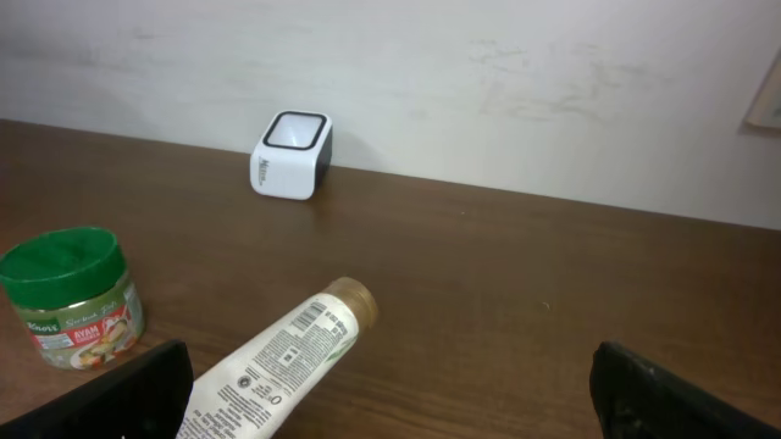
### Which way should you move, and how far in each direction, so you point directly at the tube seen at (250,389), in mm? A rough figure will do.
83 left; 123 down

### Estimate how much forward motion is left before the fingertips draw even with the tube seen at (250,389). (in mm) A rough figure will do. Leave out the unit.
102

